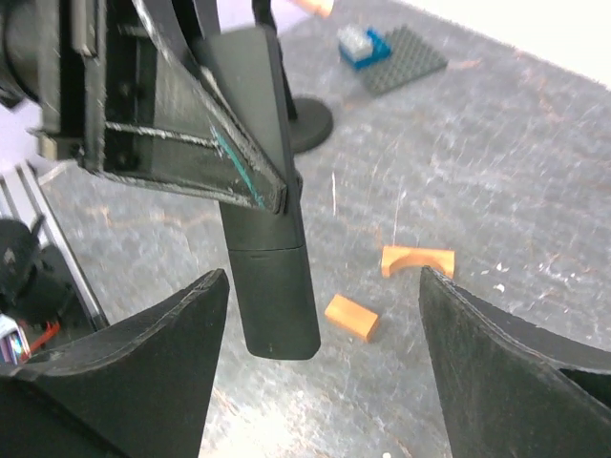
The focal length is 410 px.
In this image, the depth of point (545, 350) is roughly seven centimetres.
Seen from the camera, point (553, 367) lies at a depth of six centimetres.
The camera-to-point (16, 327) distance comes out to fifty-two centimetres.
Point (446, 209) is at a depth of forty-nine centimetres.
